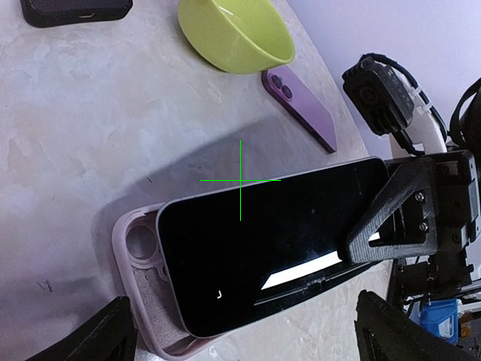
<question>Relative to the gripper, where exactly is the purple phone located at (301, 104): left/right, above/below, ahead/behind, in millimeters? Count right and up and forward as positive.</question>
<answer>[69, 36, 241]</answer>
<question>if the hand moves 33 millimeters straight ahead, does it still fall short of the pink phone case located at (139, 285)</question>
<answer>no</answer>
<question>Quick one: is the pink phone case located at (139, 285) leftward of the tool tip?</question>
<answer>yes</answer>
